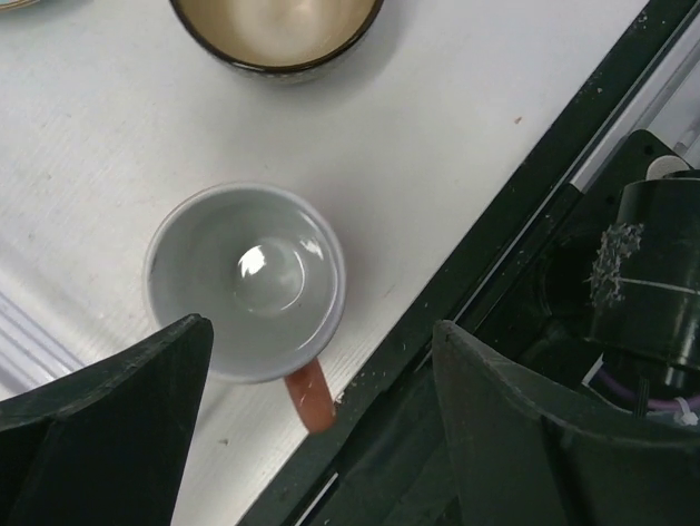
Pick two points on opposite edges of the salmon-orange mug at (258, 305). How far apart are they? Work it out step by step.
Real size ≈ 7.8 cm
Edges: (146, 296), (340, 312)
Size in the image = sqrt((340 - 146)^2 + (312 - 296)^2) = 195 px
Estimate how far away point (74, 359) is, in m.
0.290
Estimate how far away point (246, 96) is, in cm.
29.1
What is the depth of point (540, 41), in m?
0.297
